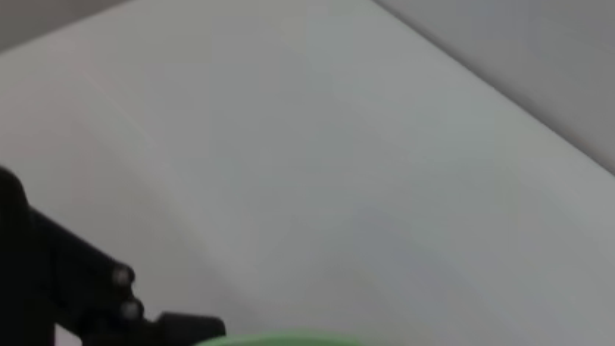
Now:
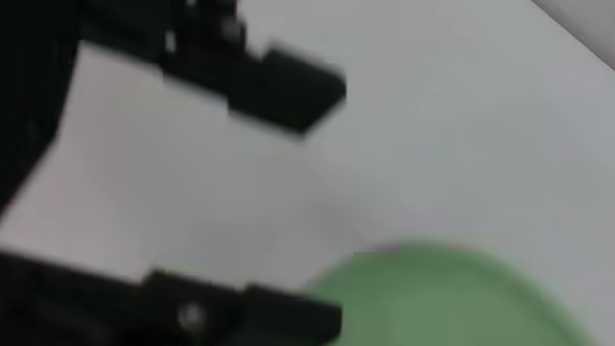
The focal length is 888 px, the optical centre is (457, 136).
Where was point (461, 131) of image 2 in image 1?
[401, 197]
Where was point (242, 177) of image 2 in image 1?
[200, 271]
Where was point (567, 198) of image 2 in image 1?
[505, 249]
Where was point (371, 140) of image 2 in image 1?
[318, 218]
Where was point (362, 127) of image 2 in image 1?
[309, 206]
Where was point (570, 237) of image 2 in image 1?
[510, 288]
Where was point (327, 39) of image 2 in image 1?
[268, 122]
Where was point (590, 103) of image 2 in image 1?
[519, 153]
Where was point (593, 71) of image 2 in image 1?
[520, 121]
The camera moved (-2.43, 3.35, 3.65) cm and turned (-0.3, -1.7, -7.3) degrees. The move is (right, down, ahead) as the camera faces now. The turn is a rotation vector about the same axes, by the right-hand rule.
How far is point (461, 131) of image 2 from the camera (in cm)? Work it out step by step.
Same point in image 1: (401, 197)
Lens distortion: small
Corrected for the turn = (401, 197) rotated by (0.3, 1.7, 7.3) degrees = (420, 186)
Parallax in y = 186 - 131 = 55 px
Pixels from centre = 186 - 136 = 50 px
Depth = (focal length * move down - pixels from centre * move ahead) / parallax = (888 * 3.35 - 50 * 3.65) / 55 = (2974.8 - 182.5) / 55 = 2792.3 / 55 = 50.8 cm
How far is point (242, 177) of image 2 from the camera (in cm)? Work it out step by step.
Same point in image 1: (200, 271)
Lens distortion: small
Corrected for the turn = (200, 271) rotated by (0.3, 1.7, 7.3) degrees = (214, 233)
Parallax in y = 233 - 177 = 56 px
Pixels from centre = 233 - 136 = 97 px
Depth = (focal length * move down - pixels from centre * move ahead) / parallax = (888 * 3.35 - 97 * 3.65) / 56 = (2974.8 - 354.05) / 56 = 2620.75 / 56 = 46.8 cm
